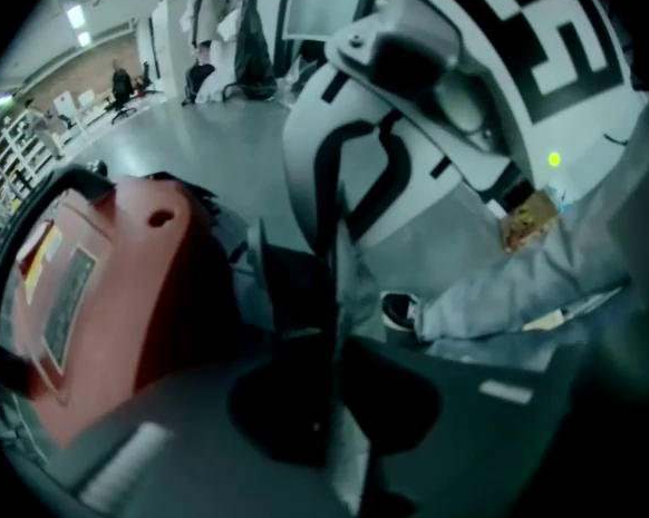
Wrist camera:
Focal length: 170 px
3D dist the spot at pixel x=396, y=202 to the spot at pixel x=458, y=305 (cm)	43.9
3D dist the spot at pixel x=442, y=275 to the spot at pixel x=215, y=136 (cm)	149.2
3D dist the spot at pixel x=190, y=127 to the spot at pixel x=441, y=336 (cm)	184.6
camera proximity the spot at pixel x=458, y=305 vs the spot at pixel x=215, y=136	spot at pixel x=458, y=305
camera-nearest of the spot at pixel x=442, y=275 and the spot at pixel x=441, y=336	spot at pixel x=441, y=336
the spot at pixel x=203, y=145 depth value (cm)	77.6
